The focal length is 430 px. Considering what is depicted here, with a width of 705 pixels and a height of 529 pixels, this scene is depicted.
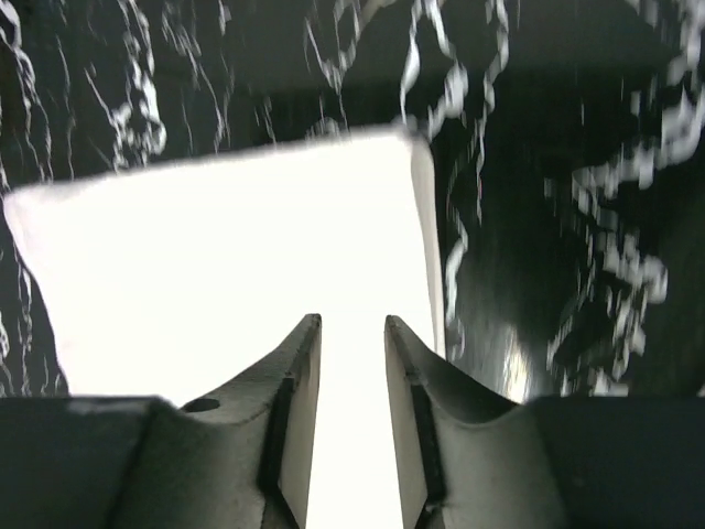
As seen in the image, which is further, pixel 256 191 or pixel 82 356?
pixel 82 356

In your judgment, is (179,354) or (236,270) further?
(179,354)

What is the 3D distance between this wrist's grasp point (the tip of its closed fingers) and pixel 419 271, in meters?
0.116

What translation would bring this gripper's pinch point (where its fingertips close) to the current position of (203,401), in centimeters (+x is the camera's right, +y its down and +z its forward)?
(-2.6, 0.4, -7.2)

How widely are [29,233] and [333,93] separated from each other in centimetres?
31.2

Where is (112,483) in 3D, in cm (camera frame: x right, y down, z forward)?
(-1.8, 1.5, 3.1)

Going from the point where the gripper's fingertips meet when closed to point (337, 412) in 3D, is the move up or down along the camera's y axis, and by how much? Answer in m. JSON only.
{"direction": "down", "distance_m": 0.081}

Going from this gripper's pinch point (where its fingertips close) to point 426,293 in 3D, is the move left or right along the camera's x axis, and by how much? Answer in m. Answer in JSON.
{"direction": "right", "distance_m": 0.043}

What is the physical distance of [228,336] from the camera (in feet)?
1.055

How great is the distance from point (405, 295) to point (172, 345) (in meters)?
0.203

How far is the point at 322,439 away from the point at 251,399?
0.252 meters

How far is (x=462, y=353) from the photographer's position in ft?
0.842

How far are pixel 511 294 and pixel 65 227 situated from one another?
1.207 feet

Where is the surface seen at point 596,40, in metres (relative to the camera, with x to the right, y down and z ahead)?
(0.113, -0.108, 0.200)

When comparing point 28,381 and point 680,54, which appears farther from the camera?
point 28,381

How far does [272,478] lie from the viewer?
64mm

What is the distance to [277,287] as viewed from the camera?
297mm

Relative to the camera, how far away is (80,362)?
0.400 meters

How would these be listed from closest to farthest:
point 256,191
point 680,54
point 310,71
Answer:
point 680,54
point 310,71
point 256,191

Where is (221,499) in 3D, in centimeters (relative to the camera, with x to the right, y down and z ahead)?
(-1.6, 2.8, 5.1)

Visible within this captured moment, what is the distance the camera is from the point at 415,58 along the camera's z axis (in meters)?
0.234

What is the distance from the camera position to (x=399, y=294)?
10.42 inches

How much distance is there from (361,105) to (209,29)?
0.120m

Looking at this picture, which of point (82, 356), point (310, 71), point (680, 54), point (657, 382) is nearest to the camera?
point (680, 54)

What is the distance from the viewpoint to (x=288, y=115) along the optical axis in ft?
0.886

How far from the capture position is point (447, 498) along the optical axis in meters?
0.061

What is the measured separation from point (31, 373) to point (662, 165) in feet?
1.833
